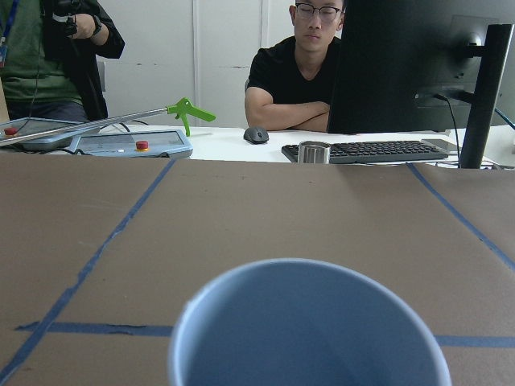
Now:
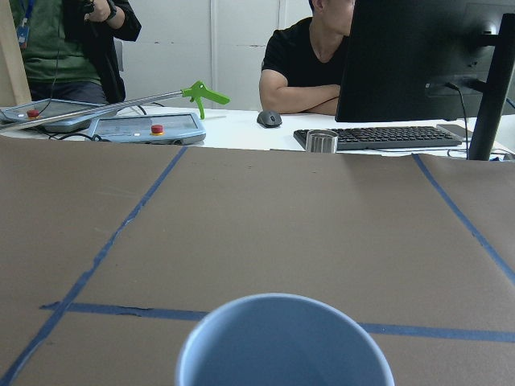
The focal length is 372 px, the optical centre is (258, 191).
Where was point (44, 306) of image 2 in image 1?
[21, 327]
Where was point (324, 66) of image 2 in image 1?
[309, 83]
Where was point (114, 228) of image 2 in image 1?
[100, 241]
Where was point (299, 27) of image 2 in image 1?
[283, 46]
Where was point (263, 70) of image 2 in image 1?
[248, 88]
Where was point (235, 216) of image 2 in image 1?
[231, 226]
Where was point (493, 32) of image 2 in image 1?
[479, 44]
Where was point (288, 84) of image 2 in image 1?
[274, 102]
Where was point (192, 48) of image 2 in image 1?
[175, 70]
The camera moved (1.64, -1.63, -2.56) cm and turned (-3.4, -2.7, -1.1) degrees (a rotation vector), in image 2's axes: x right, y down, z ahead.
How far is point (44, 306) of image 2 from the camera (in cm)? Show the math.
Same point in image 1: (21, 327)
Lens distortion: small
Without the rotation = (21, 327) rotated by (3.4, 2.7, 1.1) degrees = (47, 295)
Parallax in y = 295 − 306 = -11 px
Pixels from centre = 295 − 191 = 104 px
Depth = (focal length × move down − pixels from centre × move ahead) ÷ parallax = (372 × (-1.63) − 104 × (-2.56)) ÷ (-11) = (-606.36 − (-266.24)) ÷ (-11) = -340.12 ÷ (-11) = 30.9 cm
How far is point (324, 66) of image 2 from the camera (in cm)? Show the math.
Same point in image 1: (309, 83)
Lens distortion: small
Without the rotation = (309, 83) rotated by (3.4, 2.7, 1.1) degrees = (331, 59)
Parallax in x = 331 − 324 = 7 px, too small to triangulate
Estimated depth ≈ 134.8 cm
